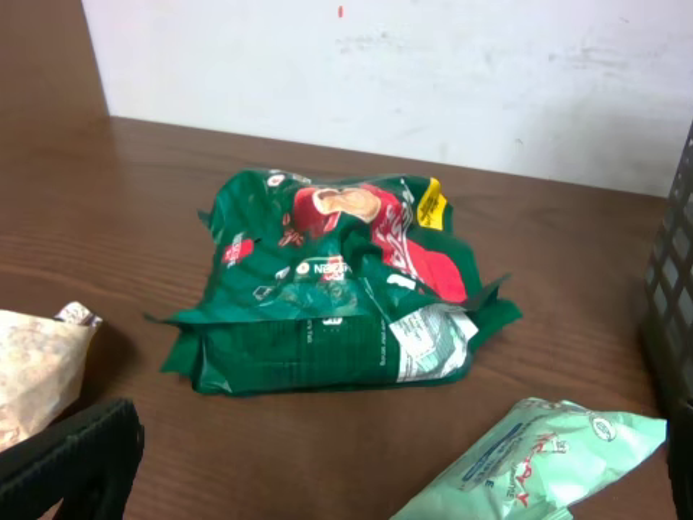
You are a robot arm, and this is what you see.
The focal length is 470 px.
### Find the depth of point (146,373). [inches] Tell me briefly.
About 12.6 in.

### Which is closer: point (41,148), point (381,444)? Tell me briefly.
Closer: point (381,444)

### Camera-to-point (498,247) range (inches)? Tell me briefly.
Looks like 18.0 in.

